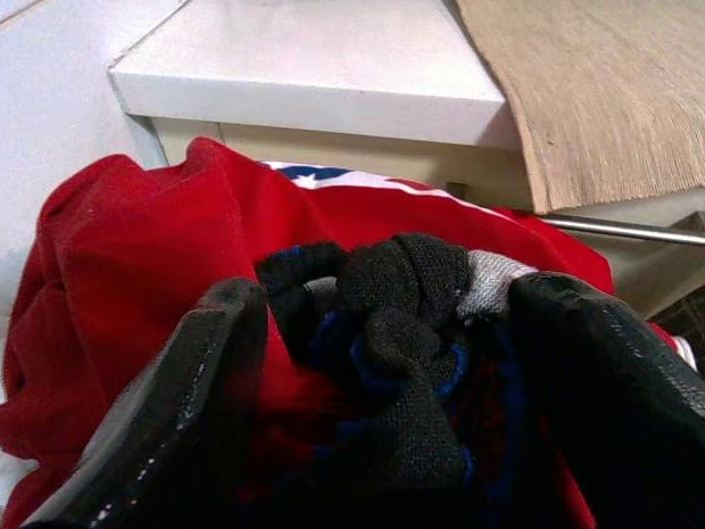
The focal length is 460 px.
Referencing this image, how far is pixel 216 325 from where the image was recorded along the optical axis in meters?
0.073

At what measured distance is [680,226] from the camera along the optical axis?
1.273 feet

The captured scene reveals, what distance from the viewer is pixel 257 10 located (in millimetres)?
422

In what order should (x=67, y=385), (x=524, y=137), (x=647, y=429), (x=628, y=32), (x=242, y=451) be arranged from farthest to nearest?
(x=628, y=32), (x=524, y=137), (x=67, y=385), (x=242, y=451), (x=647, y=429)

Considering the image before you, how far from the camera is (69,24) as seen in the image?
30.9 cm

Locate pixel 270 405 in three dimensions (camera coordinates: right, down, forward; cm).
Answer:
(-1.8, 3.1, 10.0)

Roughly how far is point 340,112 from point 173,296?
26.3cm

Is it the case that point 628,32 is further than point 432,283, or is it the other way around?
point 628,32

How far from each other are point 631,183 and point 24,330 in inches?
13.15

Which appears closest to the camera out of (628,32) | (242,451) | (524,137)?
(242,451)

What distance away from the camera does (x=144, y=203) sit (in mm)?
115

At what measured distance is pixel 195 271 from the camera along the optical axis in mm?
111

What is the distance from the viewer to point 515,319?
0.101 meters

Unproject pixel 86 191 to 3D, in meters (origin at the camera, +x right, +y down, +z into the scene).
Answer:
(-0.080, -0.022, 0.139)

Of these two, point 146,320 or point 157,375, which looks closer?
point 157,375

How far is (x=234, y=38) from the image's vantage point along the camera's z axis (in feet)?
1.266

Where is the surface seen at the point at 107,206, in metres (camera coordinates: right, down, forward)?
(-0.065, -0.015, 0.121)

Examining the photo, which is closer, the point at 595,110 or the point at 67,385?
the point at 67,385

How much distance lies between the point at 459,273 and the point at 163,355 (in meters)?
0.066

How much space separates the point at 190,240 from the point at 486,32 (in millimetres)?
364

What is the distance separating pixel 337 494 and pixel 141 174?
119 mm

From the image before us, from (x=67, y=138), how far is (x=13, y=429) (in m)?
0.261

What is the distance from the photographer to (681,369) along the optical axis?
63 mm
